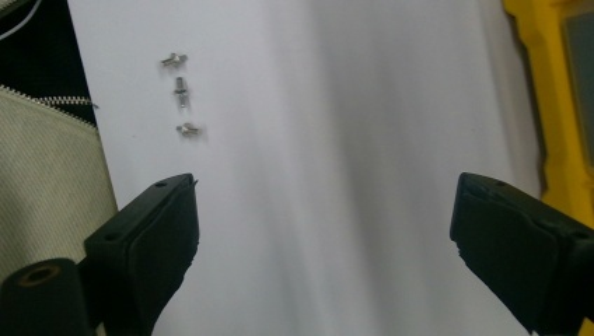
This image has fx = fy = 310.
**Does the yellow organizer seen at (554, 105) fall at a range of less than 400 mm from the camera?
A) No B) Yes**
B

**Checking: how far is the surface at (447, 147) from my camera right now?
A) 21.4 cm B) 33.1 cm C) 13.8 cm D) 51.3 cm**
A

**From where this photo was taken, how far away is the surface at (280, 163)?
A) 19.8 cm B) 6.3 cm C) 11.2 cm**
A

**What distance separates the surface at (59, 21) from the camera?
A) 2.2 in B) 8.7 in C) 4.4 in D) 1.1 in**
B

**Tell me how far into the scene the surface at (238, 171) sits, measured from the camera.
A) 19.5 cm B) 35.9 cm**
A

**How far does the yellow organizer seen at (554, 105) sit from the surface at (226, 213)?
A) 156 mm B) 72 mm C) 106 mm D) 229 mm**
D

